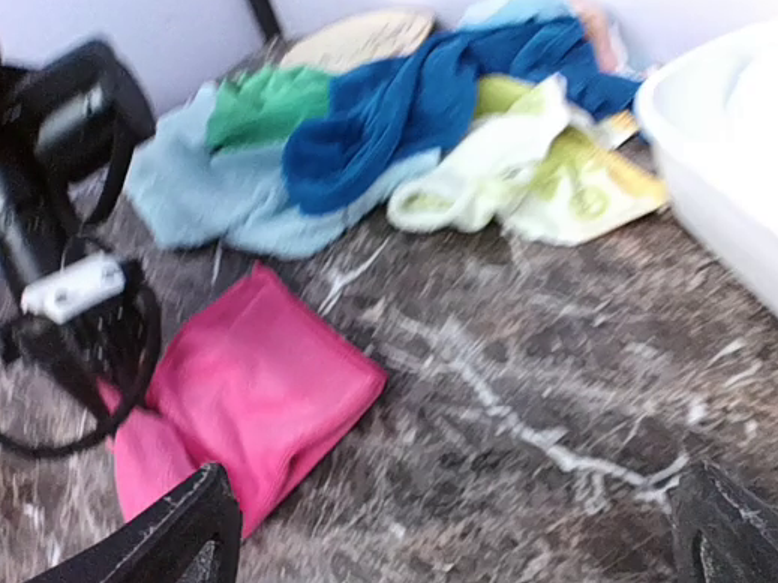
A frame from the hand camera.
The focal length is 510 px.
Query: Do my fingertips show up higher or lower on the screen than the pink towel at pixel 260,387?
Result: lower
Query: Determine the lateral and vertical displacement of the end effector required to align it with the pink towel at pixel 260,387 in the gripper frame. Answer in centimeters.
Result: left 11.2 centimeters, down 10.6 centimeters
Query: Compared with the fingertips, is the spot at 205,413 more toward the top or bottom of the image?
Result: top
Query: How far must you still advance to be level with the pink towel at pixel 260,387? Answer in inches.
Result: 5.8 inches
